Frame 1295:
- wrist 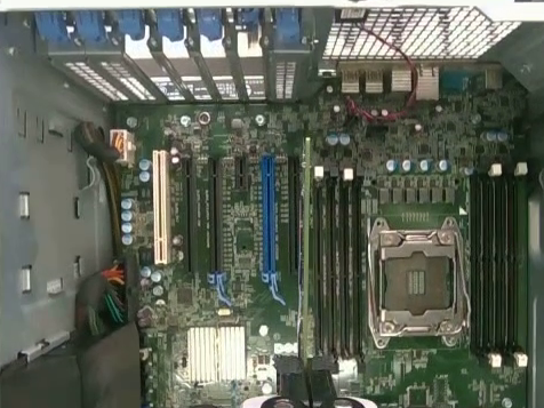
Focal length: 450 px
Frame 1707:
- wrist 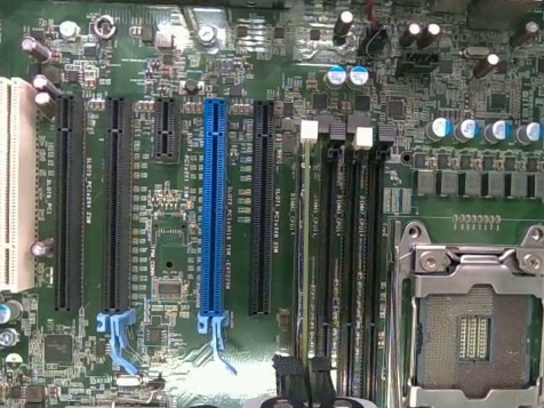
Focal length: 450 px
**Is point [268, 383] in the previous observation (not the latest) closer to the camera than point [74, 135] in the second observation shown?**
no

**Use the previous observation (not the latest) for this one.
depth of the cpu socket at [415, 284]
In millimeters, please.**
349 millimetres

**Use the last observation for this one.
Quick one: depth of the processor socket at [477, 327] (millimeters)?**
193 millimetres

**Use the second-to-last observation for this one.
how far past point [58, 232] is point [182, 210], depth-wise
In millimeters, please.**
83 millimetres

